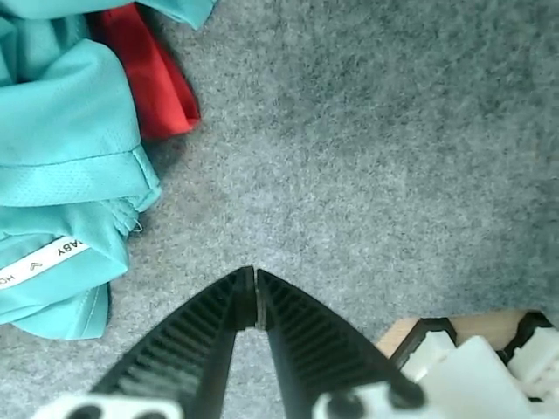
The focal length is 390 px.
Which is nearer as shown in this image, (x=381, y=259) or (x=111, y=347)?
(x=381, y=259)

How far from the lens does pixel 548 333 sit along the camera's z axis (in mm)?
204

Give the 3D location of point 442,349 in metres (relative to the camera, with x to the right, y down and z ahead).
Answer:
(0.083, 0.070, 0.200)

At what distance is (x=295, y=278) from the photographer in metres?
0.20

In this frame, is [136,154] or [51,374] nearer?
[136,154]

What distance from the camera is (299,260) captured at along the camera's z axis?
0.20m

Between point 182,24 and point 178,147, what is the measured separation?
0.05 m

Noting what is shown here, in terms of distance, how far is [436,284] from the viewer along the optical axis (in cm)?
19.7

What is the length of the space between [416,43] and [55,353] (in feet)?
0.80

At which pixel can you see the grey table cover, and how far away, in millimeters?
(393, 175), 179 millimeters

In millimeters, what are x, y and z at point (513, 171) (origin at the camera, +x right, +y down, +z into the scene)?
(105, -18, 177)

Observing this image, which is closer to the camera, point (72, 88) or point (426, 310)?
point (72, 88)

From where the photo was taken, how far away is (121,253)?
0.563ft

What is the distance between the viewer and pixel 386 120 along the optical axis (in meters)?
0.17

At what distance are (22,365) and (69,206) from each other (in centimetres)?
12.9

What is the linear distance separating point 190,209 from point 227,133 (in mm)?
42

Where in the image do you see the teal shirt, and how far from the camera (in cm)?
(71, 167), 13.6 cm

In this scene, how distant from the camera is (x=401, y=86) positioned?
0.542 feet

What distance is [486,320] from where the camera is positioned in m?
0.21
